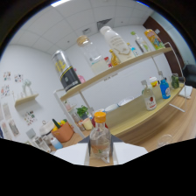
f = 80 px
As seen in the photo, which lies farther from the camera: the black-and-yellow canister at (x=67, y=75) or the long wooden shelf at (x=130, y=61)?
the black-and-yellow canister
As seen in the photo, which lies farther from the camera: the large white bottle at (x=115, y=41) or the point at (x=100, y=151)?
the large white bottle at (x=115, y=41)
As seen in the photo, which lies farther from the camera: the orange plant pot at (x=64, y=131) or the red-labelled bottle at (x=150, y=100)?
the orange plant pot
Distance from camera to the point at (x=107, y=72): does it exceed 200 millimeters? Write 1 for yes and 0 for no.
0
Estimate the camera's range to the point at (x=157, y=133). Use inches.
9.4 inches
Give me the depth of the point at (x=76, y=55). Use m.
1.918 meters
